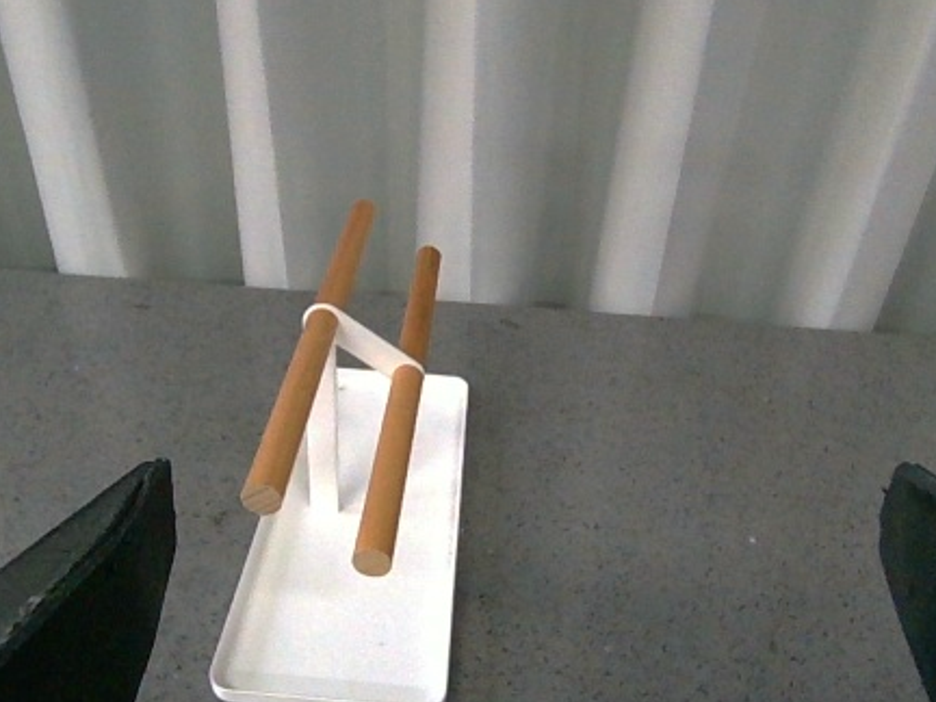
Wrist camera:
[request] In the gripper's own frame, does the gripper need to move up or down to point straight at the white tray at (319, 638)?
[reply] down
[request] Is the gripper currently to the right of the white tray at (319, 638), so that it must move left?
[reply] Yes.
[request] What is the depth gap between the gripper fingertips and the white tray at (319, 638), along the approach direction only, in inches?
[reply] 8.1
